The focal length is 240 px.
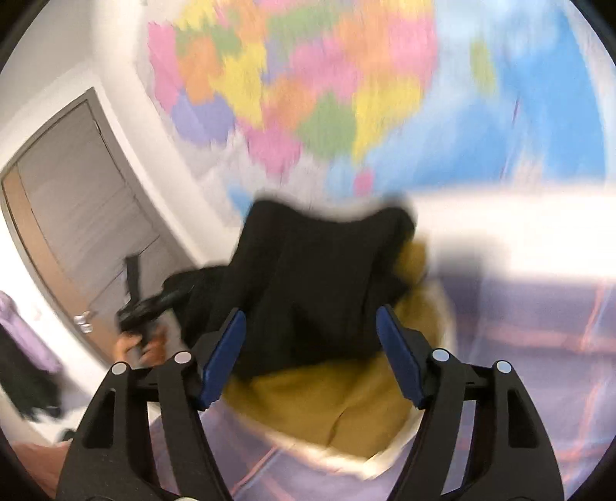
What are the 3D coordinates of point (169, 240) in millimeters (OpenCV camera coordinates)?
(-755, -59, 1124)

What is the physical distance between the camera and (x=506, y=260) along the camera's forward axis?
180mm

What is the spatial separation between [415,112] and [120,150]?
1.41m

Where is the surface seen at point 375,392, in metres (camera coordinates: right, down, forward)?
(0.048, 0.102, 0.145)

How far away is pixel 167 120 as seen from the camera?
44.8 cm

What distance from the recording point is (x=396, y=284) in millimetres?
195

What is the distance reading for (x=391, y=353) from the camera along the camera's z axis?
3.52 inches

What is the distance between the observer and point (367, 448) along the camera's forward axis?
4.93 inches

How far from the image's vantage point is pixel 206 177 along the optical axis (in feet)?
1.68

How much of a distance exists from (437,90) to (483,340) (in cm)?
25.1

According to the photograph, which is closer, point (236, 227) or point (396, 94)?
point (396, 94)

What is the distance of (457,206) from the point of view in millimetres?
191

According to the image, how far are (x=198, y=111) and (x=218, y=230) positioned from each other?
42.9 centimetres

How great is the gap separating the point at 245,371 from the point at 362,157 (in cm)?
24.2

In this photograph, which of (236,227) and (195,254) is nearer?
(236,227)

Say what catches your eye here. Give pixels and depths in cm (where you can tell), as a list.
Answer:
- mustard-yellow cloth [339,401]: 14.7 cm
- grey door [77,216]
- purple plaid bed cover [539,347]
- black garment [320,278]

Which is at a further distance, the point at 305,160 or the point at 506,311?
the point at 305,160

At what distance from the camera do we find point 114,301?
93.8 centimetres
